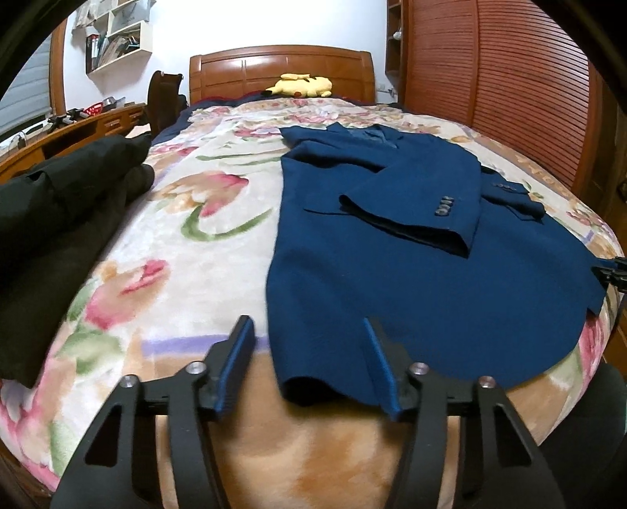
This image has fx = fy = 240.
Locate the yellow plush toy with one point. Format: JSON
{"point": [302, 86]}
At which pixel can you see the floral blanket, and how far away, in centimeters? Format: JSON
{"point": [188, 235], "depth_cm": 20.0}
At which pixel can you see a wooden headboard, and how far away, in centimeters? Format: JSON
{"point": [282, 67], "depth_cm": 123.8}
How far away does the spot at <306, 87> sit from the point where this was shot? I need it in centimeters. Format: JSON
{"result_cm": 120.0}
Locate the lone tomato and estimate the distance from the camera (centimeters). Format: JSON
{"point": null, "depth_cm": null}
